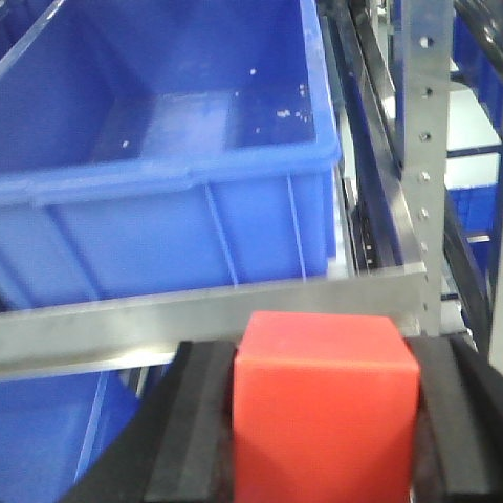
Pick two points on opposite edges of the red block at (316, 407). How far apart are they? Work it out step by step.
Physical span ≈ 3.5 cm
Endpoints: (231, 407), (419, 407)
Apparent span = 419 - 231 = 188 px
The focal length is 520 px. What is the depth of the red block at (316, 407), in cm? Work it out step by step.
Depth = focal length * physical span / apparent span = 520 * 3.5 / 188 = 9.7 cm
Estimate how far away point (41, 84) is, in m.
0.610
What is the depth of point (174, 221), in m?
0.471
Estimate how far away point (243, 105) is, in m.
0.800
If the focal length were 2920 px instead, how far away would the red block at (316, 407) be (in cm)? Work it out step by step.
Depth = focal length * physical span / apparent span = 2920 * 3.5 / 188 = 54.4 cm
